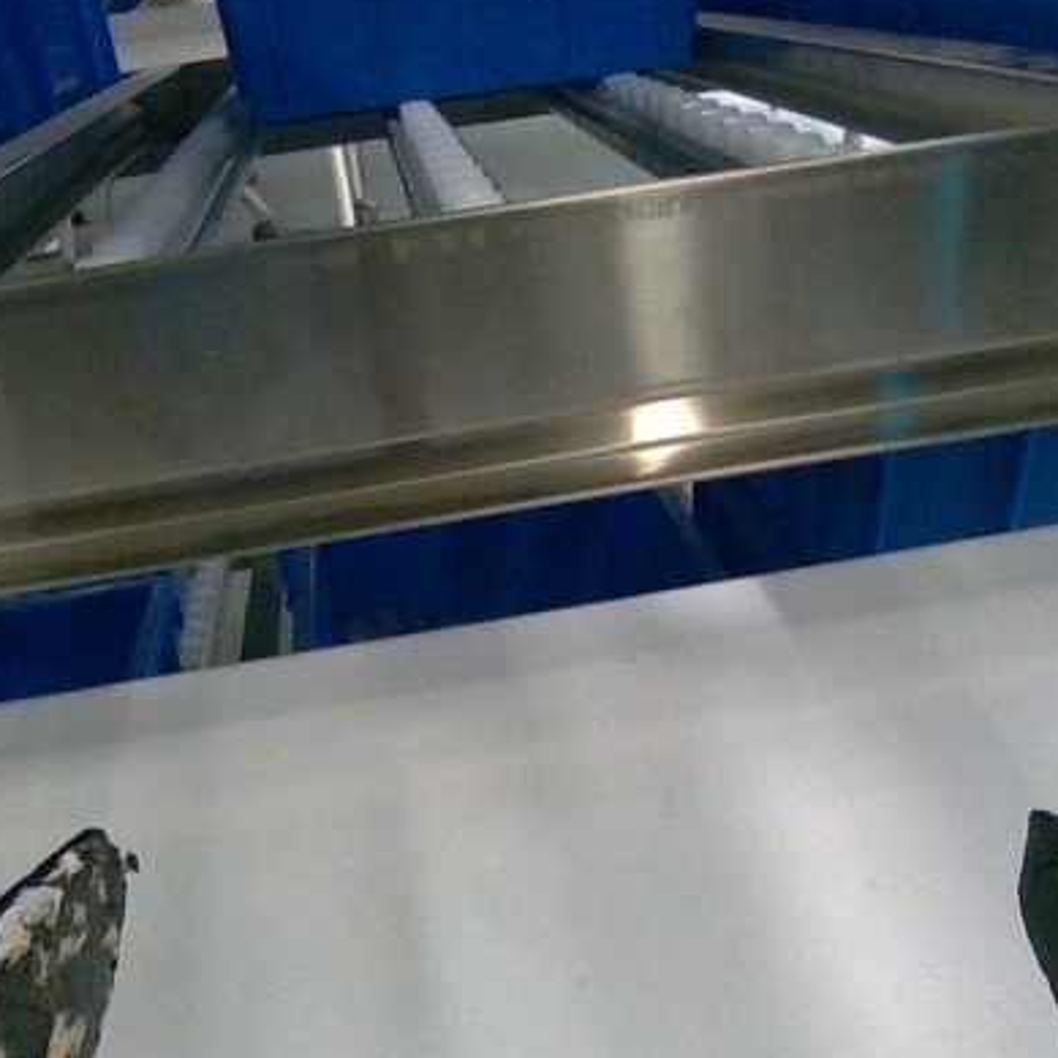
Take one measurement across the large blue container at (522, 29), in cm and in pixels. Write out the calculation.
Physical size ≈ 32.3 cm
Edge pixels: (227, 29), (692, 29)
Apparent size = 692 − 227 = 465 px
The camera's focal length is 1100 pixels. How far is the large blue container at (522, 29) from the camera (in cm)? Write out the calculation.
Distance from the camera = focal length × physical size ÷ apparent size = 1100 × 32.3 ÷ 465 = 76.4 cm
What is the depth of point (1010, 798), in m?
0.365
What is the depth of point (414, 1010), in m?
0.324
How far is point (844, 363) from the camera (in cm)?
36.4
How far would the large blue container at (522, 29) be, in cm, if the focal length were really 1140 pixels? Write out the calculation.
Distance from the camera = focal length × physical size ÷ apparent size = 1140 × 32.3 ÷ 465 = 79.2 cm
